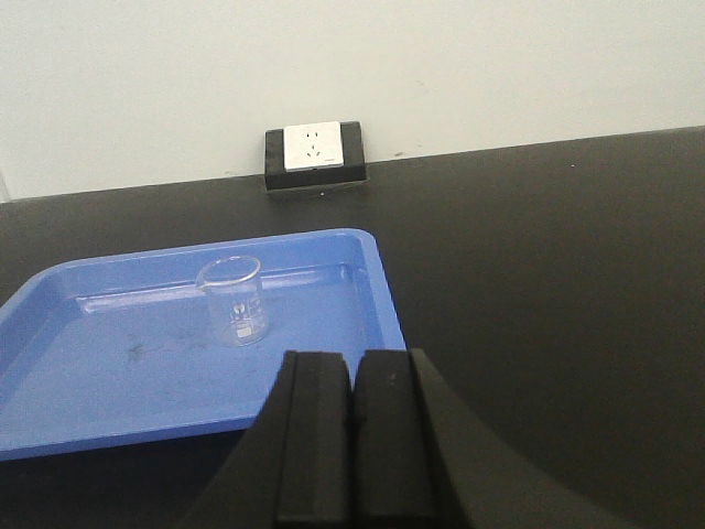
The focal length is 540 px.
So which is further, the socket at pixel column 315, row 150 or the black bench at pixel column 551, row 276? The socket
So which is further, the spot at pixel column 457, row 78 or the blue tray at pixel column 111, row 375? The spot at pixel column 457, row 78
So which is further, the spot at pixel column 130, row 148 or the spot at pixel column 365, row 194? The spot at pixel column 130, row 148
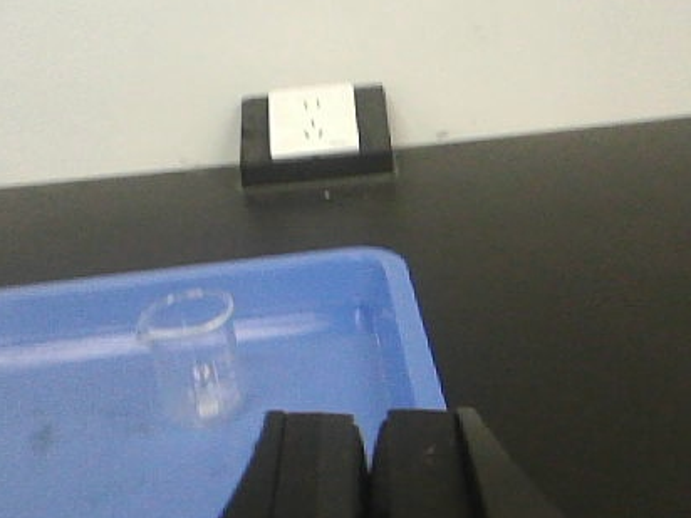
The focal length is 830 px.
So which is further, the blue tray at pixel column 0, row 498 or the spot at pixel column 161, row 289? The spot at pixel column 161, row 289
So which is further, the spot at pixel column 458, row 476 or the spot at pixel column 552, row 215? The spot at pixel column 552, row 215
So which is further, the spot at pixel column 519, row 362 or the spot at pixel column 326, row 150? The spot at pixel column 326, row 150
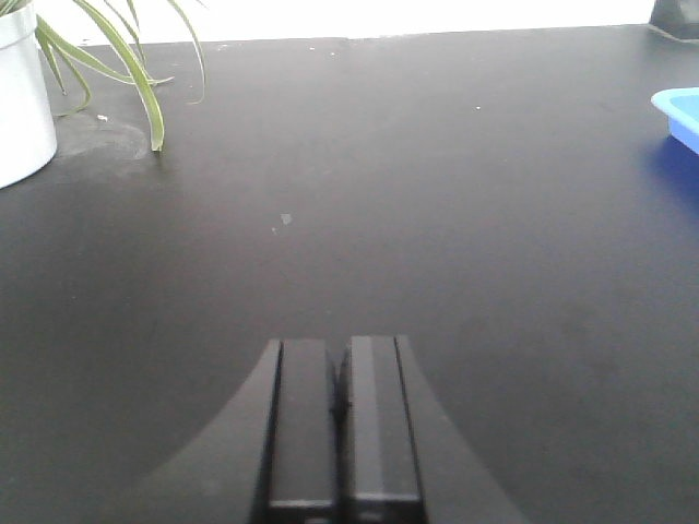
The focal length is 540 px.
So which is further, the white pot at pixel column 22, row 98 or the spot at pixel column 620, row 270? The white pot at pixel column 22, row 98
So which is further, the spot at pixel column 348, row 500 or the spot at pixel column 216, row 39? The spot at pixel column 216, row 39
So which is further, the spot at pixel column 308, row 222 or the spot at pixel column 398, row 328? The spot at pixel column 308, row 222
